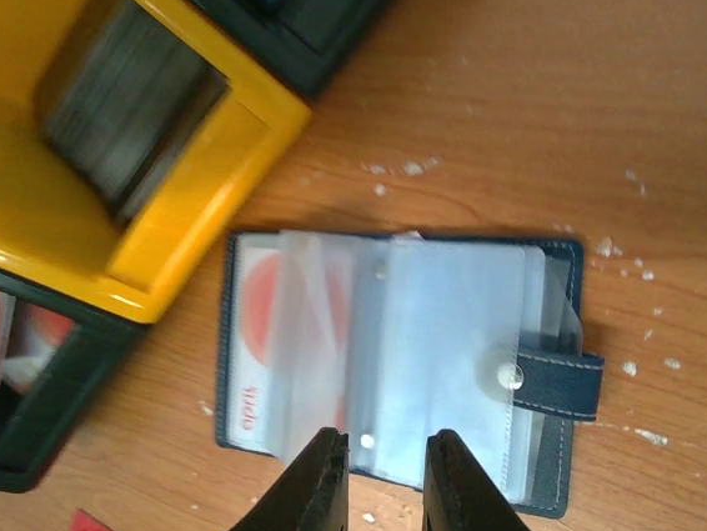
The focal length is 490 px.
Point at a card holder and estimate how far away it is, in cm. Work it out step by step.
Location: (394, 334)
Endpoints: (403, 483), (418, 240)
Apparent span = sqrt((418 - 403)^2 + (483 - 240)^2) = 243 px
Physical span ≈ 9.6 cm
Distance from the camera = focal length * physical span / apparent span = 490 * 9.6 / 243 = 19.4 cm
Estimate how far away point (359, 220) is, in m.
0.213
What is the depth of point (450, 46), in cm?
20.0
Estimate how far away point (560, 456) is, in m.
0.175
